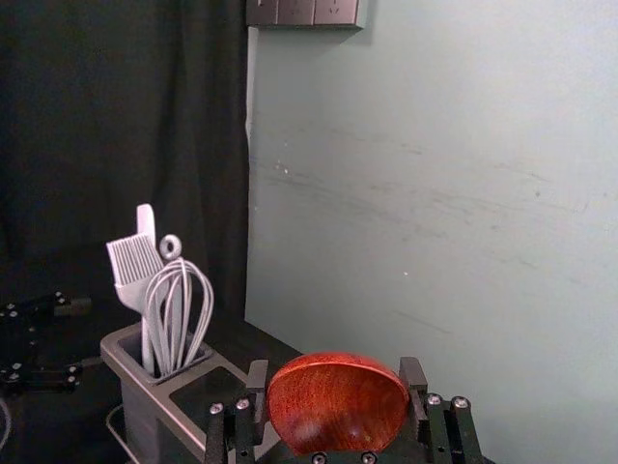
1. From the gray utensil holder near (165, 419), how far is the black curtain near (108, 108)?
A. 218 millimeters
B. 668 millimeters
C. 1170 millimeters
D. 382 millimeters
B
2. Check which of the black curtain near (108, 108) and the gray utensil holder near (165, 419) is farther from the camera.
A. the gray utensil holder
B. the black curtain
B
